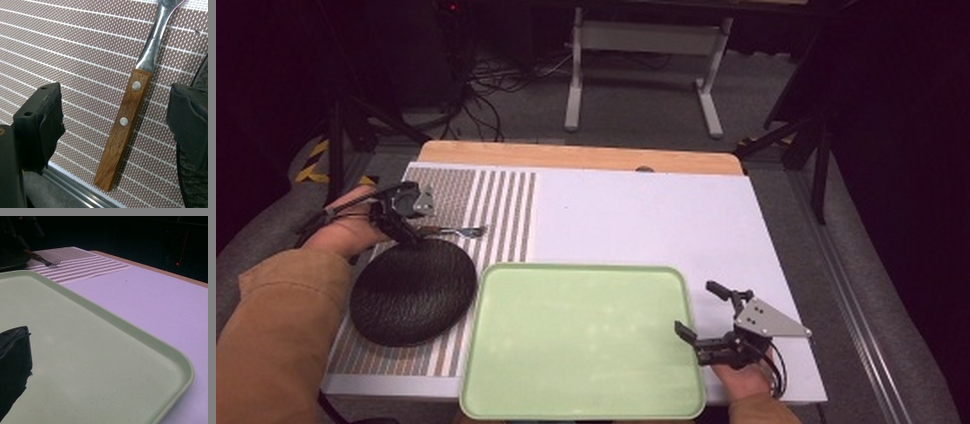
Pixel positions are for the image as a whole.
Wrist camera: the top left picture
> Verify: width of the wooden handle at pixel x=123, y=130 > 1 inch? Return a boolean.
False
